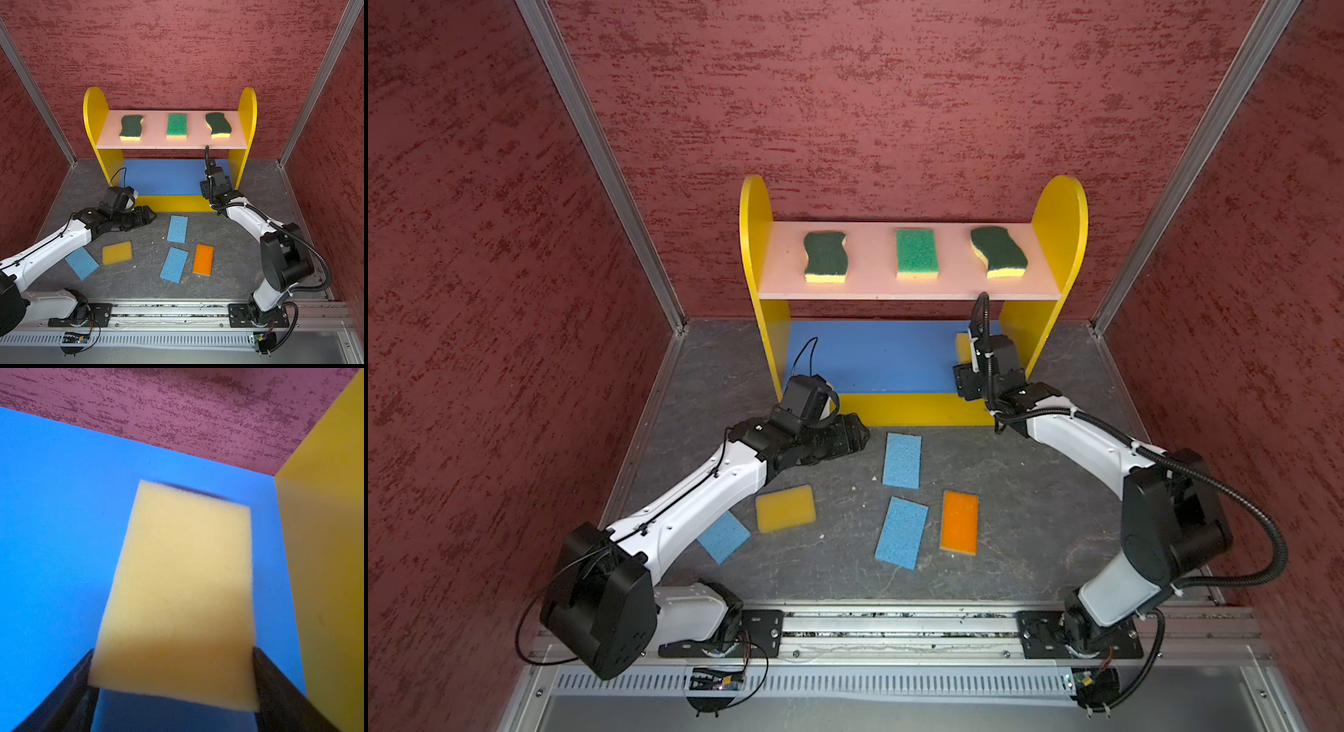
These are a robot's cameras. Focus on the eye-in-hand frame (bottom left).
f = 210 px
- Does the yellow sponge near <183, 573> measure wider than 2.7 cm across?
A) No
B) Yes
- B)
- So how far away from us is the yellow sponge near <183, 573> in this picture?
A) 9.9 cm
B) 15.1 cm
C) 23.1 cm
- A)
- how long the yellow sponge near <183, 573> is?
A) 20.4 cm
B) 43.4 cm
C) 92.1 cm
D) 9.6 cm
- D)
